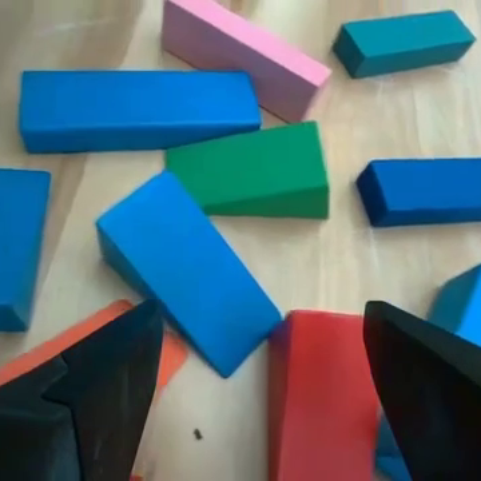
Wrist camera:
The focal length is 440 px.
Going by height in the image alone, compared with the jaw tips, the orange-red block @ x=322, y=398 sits lower.
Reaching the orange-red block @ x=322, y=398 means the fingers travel 1.8 cm right, 3.0 cm down and 0.4 cm forward.
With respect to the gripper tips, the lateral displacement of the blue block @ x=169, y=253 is 2.7 cm left.
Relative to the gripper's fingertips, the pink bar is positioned 1.6 cm left, 7.1 cm up and 10.2 cm forward.
